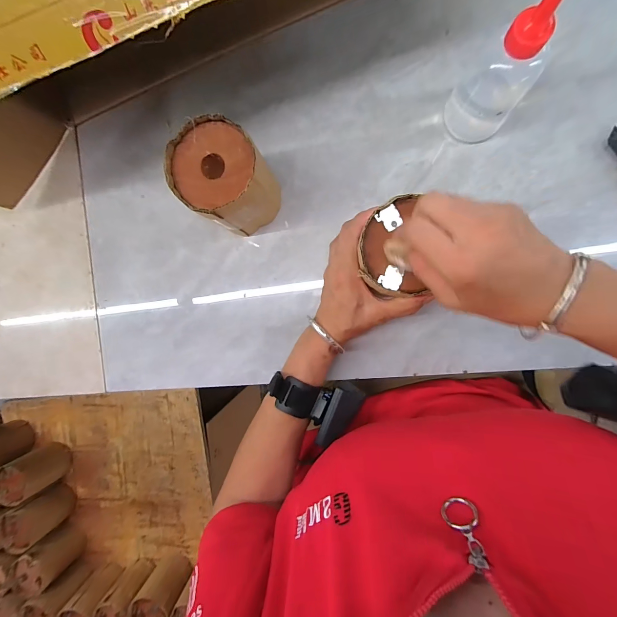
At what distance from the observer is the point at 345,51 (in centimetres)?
36.7

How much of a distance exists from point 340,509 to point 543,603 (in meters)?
0.110

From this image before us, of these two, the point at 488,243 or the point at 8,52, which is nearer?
the point at 488,243

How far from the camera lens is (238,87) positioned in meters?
0.378

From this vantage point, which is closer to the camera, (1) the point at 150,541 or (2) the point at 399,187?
(2) the point at 399,187

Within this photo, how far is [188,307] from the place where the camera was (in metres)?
0.396

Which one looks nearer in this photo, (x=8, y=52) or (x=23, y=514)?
(x=8, y=52)

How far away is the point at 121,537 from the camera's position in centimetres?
72.8

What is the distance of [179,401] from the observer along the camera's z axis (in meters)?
0.691

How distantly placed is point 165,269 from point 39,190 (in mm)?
208

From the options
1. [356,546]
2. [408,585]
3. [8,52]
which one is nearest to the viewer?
[408,585]

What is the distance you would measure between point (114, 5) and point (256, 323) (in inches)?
11.54

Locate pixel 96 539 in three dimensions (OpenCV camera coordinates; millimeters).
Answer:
(-505, 550, 721)

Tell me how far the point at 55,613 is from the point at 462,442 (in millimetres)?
980

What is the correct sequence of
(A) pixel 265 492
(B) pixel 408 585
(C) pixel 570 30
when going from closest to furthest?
1. (B) pixel 408 585
2. (A) pixel 265 492
3. (C) pixel 570 30

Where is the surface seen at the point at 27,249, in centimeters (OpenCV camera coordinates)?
(-38.8, -8.1, 42.2)

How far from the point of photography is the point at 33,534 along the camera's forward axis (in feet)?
2.116

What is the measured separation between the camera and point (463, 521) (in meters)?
0.183

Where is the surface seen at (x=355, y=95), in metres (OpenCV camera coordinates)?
(0.054, -0.245, 0.364)

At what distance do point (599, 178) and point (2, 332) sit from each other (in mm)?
772

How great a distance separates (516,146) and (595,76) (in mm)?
102

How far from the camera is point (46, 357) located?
43.0 centimetres

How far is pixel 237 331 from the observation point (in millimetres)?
393
